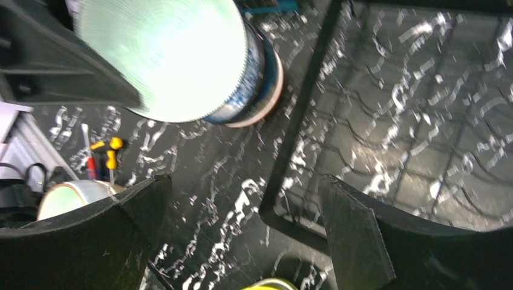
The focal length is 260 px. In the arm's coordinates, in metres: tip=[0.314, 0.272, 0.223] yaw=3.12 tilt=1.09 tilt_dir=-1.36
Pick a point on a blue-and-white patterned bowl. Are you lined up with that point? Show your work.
Blue-and-white patterned bowl: pixel (238, 104)
Going straight down, the gripper lands at: (316, 185)
Error right in the picture ≈ -0.054 m
Error up in the picture ≈ 0.083 m
Picture right, in the arm's axes = (cos(yaw), sin(yaw)) = (cos(3.12), sin(3.12)) = (-1.000, 0.022)
Picture up, in the arm's axes = (-sin(yaw), cos(yaw)) = (-0.022, -1.000)
Move = error right × picture right + error up × picture up = -0.054 × (-1.000, 0.022) + 0.083 × (-0.022, -1.000) = (0.052, -0.084) m
Target = tip + move = (0.314, 0.272) + (0.052, -0.084) = (0.366, 0.188) m
Distance to move = √(0.052² + (-0.084)²) = 0.099 m
Lined up (within 0.02 m)? 0.099 ≥ 0.02, so no
